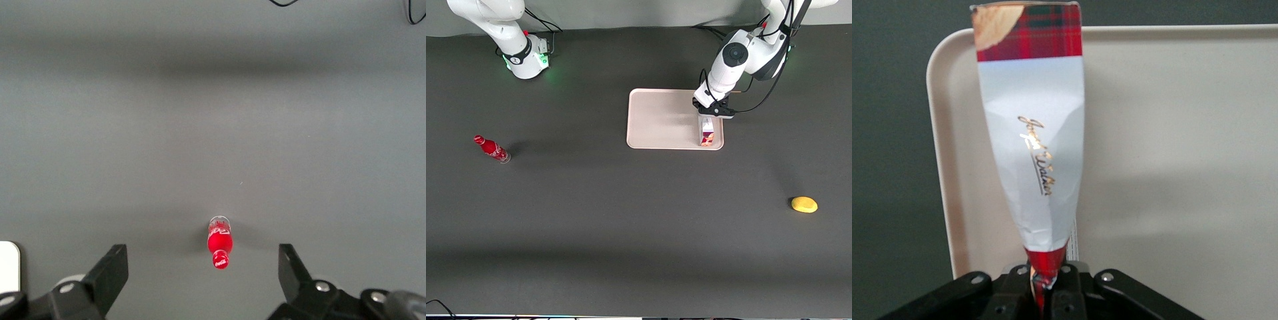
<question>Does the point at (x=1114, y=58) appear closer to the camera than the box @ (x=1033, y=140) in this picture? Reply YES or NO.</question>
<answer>NO</answer>
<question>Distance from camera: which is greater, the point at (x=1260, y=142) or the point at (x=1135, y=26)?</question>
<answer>The point at (x=1260, y=142)</answer>
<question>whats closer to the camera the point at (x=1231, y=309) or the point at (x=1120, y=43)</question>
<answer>The point at (x=1120, y=43)</answer>
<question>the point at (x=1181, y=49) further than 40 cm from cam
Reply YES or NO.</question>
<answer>NO</answer>
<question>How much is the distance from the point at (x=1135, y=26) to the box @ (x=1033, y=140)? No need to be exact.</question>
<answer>14 cm</answer>
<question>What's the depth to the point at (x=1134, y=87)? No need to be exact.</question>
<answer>19 cm</answer>
